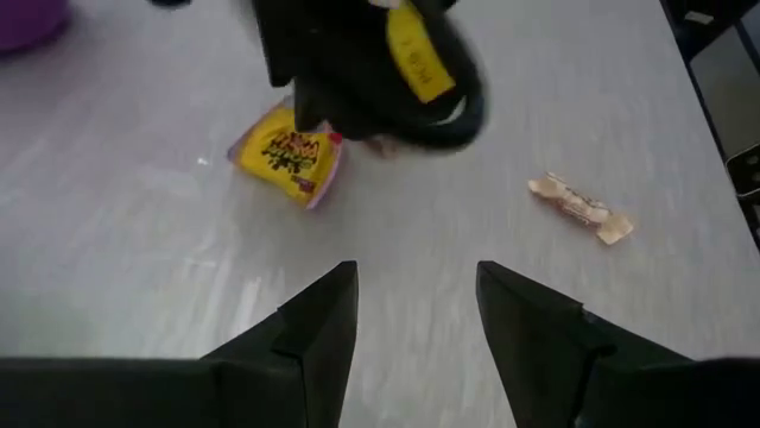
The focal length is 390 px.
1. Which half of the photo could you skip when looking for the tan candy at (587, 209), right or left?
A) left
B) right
A
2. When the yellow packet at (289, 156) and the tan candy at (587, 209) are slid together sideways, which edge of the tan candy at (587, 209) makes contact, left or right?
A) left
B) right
A
